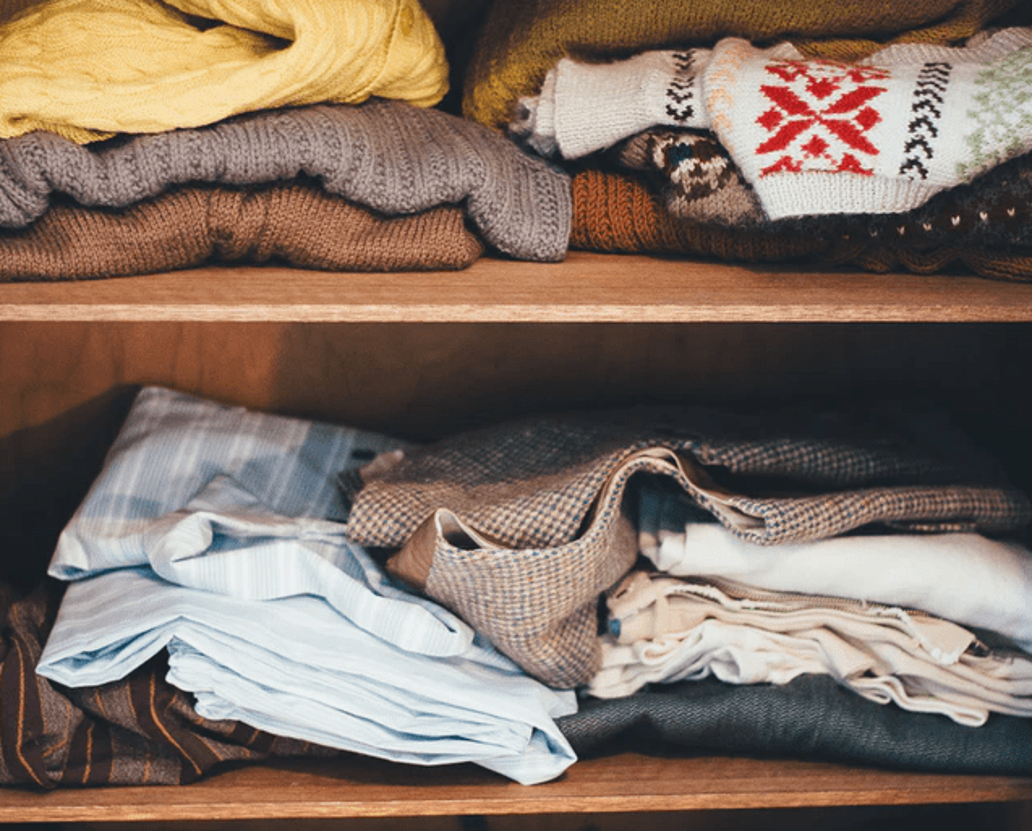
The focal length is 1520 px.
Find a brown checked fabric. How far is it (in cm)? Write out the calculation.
Location: (571, 535)
Endpoints: (357, 540), (1023, 496)
Size in pixels = √((1023 - 357)² + (540 - 496)²) = 667 px
Real size ≈ 38.5 cm
Distance from the camera = focal length × real size / size in pixels = 1520 × 38.5 / 667 = 87.7 cm
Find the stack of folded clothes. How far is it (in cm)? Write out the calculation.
Location: (274, 603)
Endpoints: (85, 501), (561, 768)
Size in pixels = √((561 - 85)² + (768 - 501)²) = 546 px
Real size ≈ 31.4 cm
Distance from the camera = focal length × real size / size in pixels = 1520 × 31.4 / 546 = 87.4 cm
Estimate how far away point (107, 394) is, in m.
1.059
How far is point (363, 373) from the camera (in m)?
1.066
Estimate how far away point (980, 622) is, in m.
0.903
